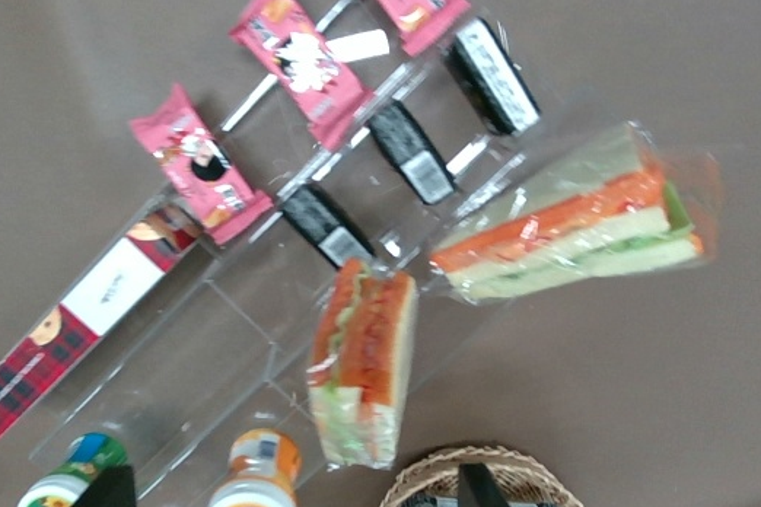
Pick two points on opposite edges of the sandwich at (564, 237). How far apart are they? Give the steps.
Actual span ≈ 13.7 cm
Endpoints: (456, 291), (671, 184)
Span in pixels = √((671 − 456)² + (291 − 184)²) = 240 px
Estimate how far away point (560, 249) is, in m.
0.302
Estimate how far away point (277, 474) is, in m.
0.356
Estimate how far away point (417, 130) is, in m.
0.363
